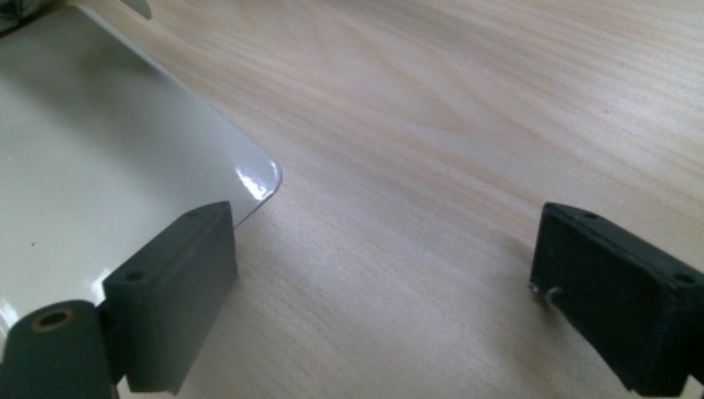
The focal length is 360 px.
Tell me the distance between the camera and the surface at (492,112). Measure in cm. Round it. 13
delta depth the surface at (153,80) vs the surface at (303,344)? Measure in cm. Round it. 4
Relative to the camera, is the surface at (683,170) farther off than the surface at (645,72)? no
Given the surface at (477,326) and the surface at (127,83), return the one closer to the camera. surface at (477,326)
